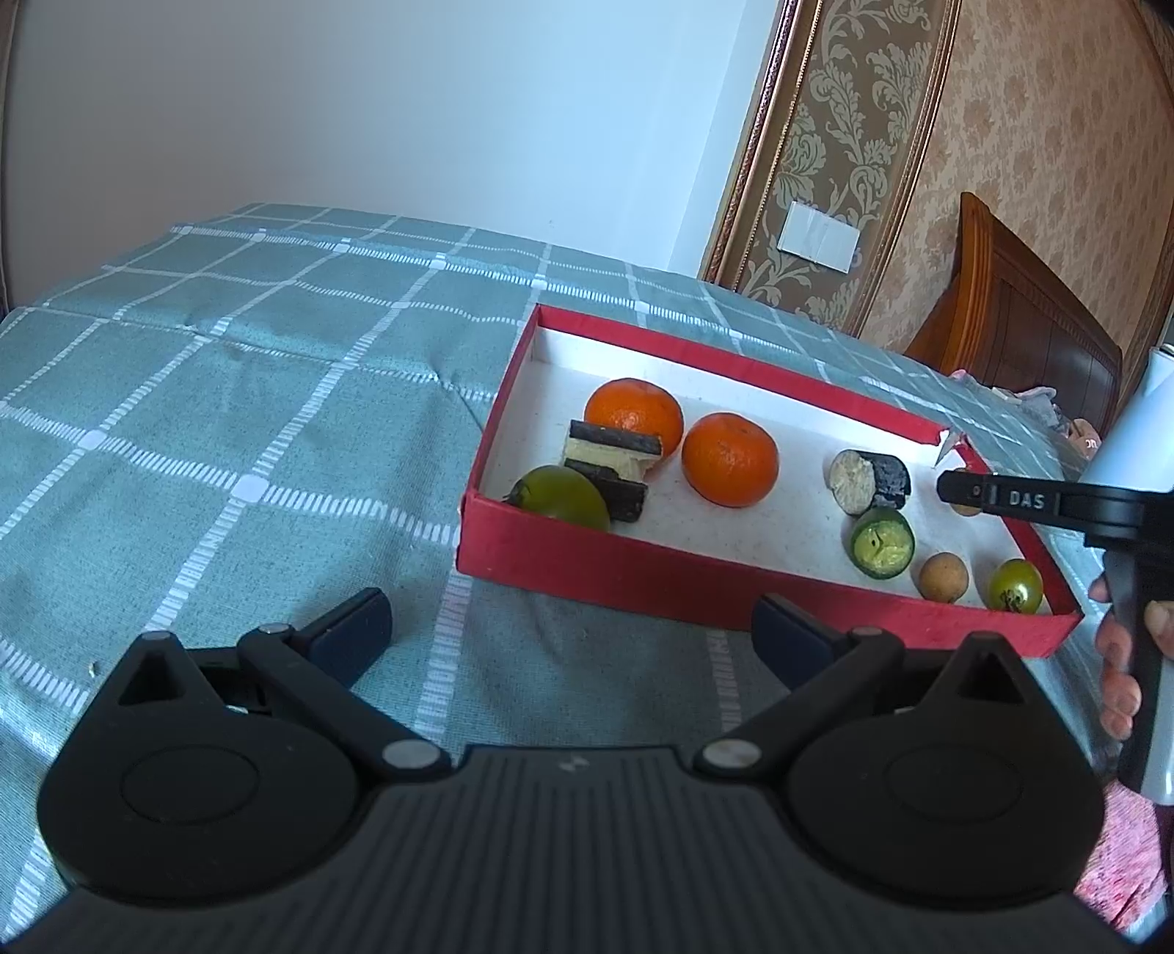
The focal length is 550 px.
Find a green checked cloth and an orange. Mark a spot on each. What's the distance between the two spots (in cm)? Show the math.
Green checked cloth: at (242, 422), depth ≈ 20.8 cm
Orange: at (727, 455), depth ≈ 22.7 cm
Offset across the image ≈ 21.1 cm
Depth offset = 22.7 - 20.8 = 1.9 cm
Distance = √(offset across the image² + depth offset²) = √(21.1² + 1.9²) = 21.2 cm
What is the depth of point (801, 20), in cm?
57.3
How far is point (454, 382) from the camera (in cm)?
27.7
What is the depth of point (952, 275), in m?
1.00
